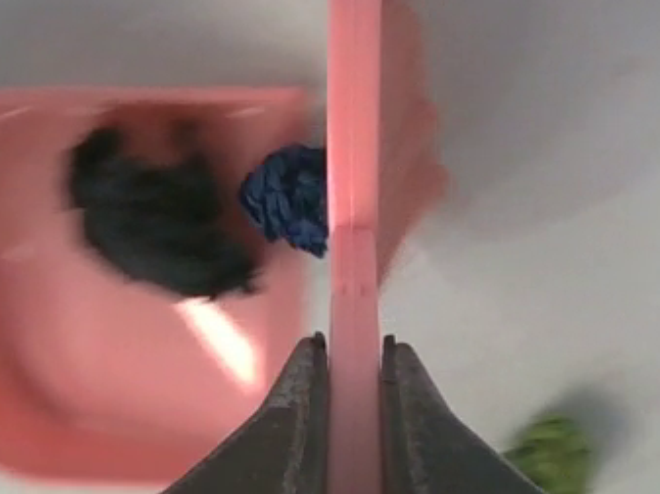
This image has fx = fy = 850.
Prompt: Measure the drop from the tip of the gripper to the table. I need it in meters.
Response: 0.125 metres

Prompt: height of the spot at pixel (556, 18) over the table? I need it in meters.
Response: 0.000 metres

